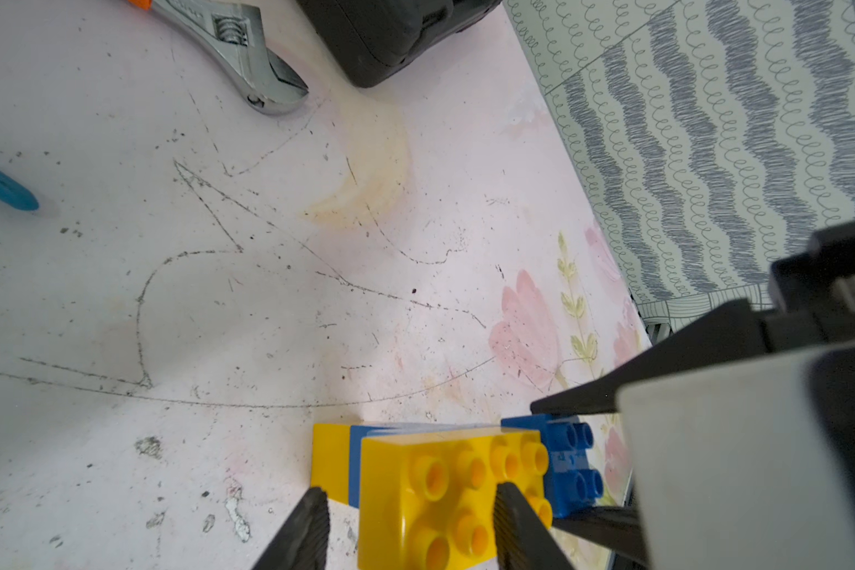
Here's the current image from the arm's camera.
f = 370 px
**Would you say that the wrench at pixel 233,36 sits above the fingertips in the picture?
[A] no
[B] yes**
B

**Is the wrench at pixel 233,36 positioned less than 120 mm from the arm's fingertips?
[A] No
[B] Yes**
A

